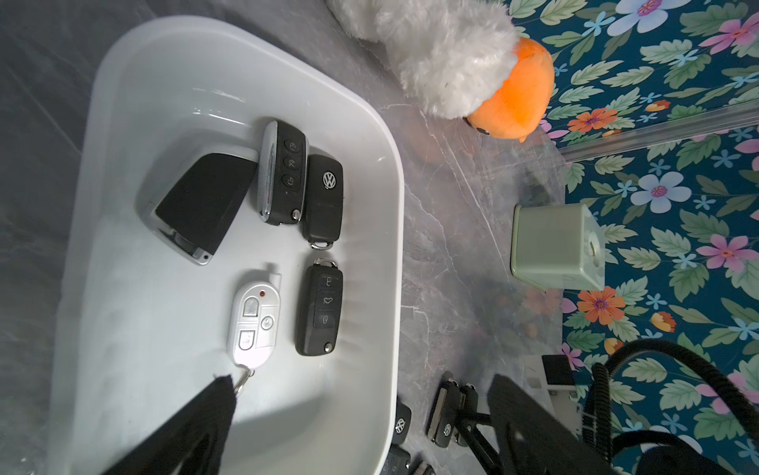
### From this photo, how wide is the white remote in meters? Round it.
About 0.03 meters.

